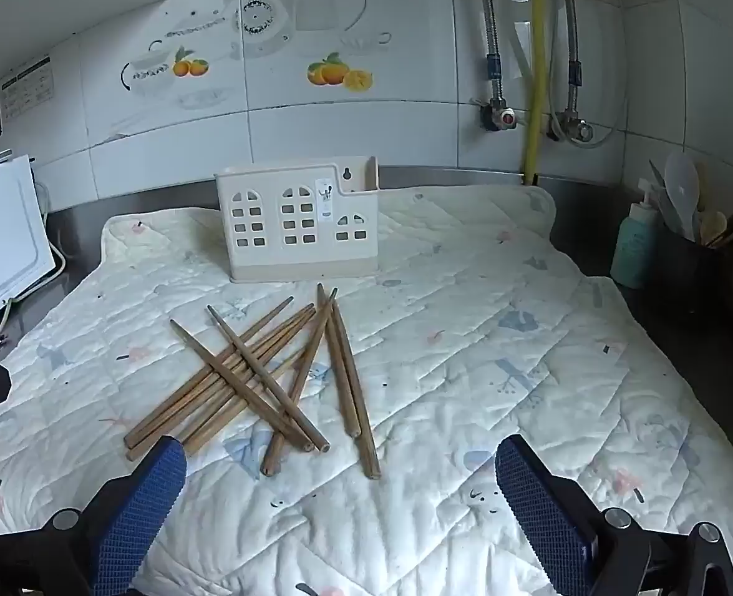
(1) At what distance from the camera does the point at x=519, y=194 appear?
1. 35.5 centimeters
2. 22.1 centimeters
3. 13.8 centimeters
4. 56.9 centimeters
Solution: 4.
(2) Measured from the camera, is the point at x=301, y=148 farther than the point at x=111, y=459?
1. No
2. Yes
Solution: 2.
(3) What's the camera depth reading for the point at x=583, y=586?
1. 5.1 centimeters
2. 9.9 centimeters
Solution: 1.
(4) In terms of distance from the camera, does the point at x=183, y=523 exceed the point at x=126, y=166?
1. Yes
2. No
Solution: 2.
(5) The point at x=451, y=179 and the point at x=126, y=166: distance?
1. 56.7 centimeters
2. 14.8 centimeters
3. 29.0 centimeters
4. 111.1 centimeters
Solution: 1.
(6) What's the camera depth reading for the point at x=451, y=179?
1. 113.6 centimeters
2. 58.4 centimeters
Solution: 2.
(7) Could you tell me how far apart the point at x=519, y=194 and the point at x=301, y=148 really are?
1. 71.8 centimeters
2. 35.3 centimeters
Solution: 2.
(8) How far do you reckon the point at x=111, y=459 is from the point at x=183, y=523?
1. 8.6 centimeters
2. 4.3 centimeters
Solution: 1.
